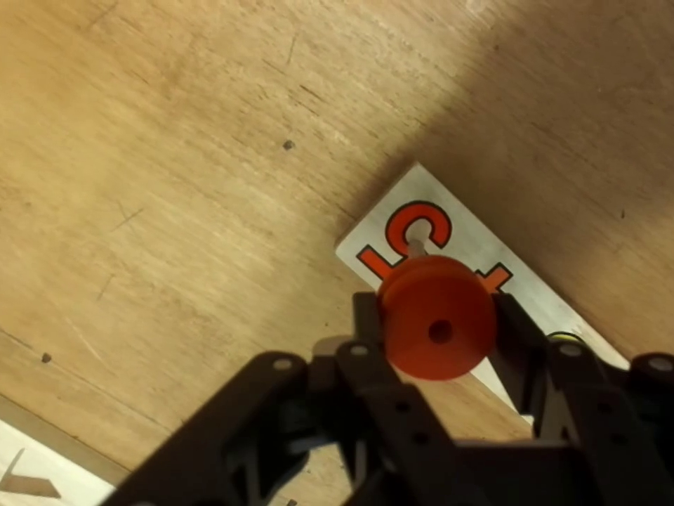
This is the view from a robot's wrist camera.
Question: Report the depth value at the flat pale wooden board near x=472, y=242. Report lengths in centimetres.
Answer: 22.7cm

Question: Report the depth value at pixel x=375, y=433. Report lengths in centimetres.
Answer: 9.1cm

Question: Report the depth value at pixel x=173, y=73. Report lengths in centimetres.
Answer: 21.6cm

